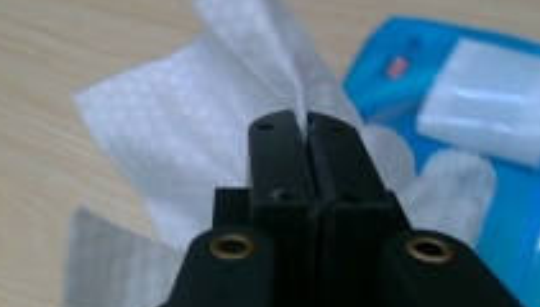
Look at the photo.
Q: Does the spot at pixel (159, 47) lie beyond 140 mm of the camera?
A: yes
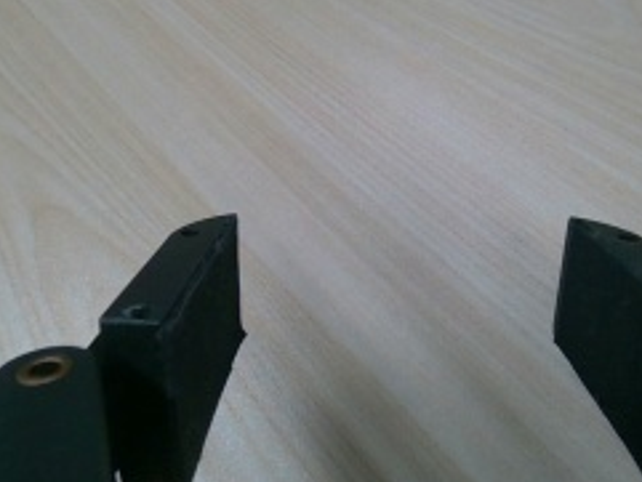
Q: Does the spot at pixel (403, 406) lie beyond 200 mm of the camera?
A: no
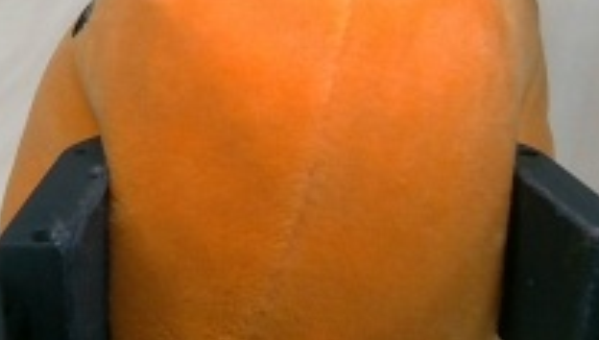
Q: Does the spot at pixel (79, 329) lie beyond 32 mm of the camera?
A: yes
